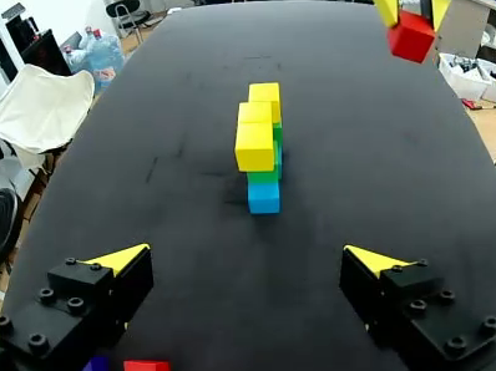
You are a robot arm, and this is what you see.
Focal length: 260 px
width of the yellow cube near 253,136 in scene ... 3.1 cm
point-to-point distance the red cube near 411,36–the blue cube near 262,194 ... 19.5 cm
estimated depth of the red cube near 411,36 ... 15.6 cm
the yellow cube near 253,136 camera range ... 22.1 cm
